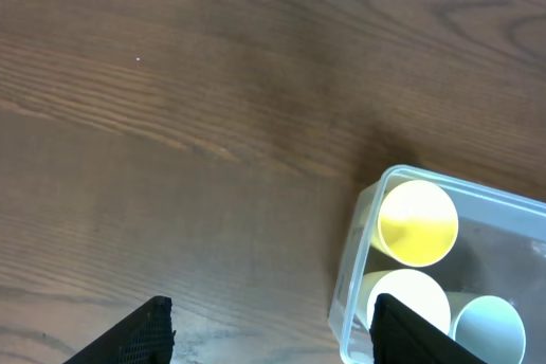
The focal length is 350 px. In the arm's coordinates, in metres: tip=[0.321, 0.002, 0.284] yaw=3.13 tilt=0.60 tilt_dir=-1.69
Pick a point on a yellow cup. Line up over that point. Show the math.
Yellow cup: pixel (416, 234)
Spot straight below the gripper: (243, 257)
Offset right in the image ≈ 0.167 m
Offset up in the image ≈ 0.027 m
Image right, in the arm's axes = (cos(yaw), sin(yaw)) = (cos(3.13), sin(3.13)) = (-1.000, 0.012)
Image up, in the arm's axes = (-sin(yaw), cos(yaw)) = (-0.012, -1.000)
Move = offset right × image right + offset up × image up = 0.167 × (-1.000, 0.012) + 0.027 × (-0.012, -1.000) = (-0.167, -0.025) m
Target = tip + move = (0.321, 0.002) + (-0.167, -0.025) = (0.154, -0.023) m
Distance to move = √((-0.167)² + (-0.025)²) = 0.169 m
Lined up before moving (within 0.02 m)? 0.169 ≥ 0.02, so no
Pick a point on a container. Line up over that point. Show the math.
Container: pixel (522, 258)
Spot straight below the gripper: (243, 257)
Offset right in the image ≈ 0.331 m
Offset up in the image ≈ 0.001 m
Image right, in the arm's axes = (cos(yaw), sin(yaw)) = (cos(3.13), sin(3.13)) = (-1.000, 0.012)
Image up, in the arm's axes = (-sin(yaw), cos(yaw)) = (-0.012, -1.000)
Move = offset right × image right + offset up × image up = 0.331 × (-1.000, 0.012) + 0.001 × (-0.012, -1.000) = (-0.331, 0.003) m
Target = tip + move = (0.321, 0.002) + (-0.331, 0.003) = (-0.010, 0.005) m
Distance to move = √((-0.331)² + 0.003²) = 0.331 m
Lined up before moving (within 0.02 m)? 0.331 ≥ 0.02, so no
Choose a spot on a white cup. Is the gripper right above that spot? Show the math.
White cup: pixel (487, 324)
Spot straight below the gripper: (243, 257)
Offset right in the image ≈ 0.235 m
Offset up in the image ≈ -0.058 m
Image right, in the arm's axes = (cos(yaw), sin(yaw)) = (cos(3.13), sin(3.13)) = (-1.000, 0.012)
Image up, in the arm's axes = (-sin(yaw), cos(yaw)) = (-0.012, -1.000)
Move = offset right × image right + offset up × image up = 0.235 × (-1.000, 0.012) + (-0.058) × (-0.012, -1.000) = (-0.234, 0.061) m
Target = tip + move = (0.321, 0.002) + (-0.234, 0.061) = (0.087, 0.063) m
Distance to move = √((-0.234)² + 0.061²) = 0.242 m
Lined up (within 0.02 m)? 0.242 ≥ 0.02, so no
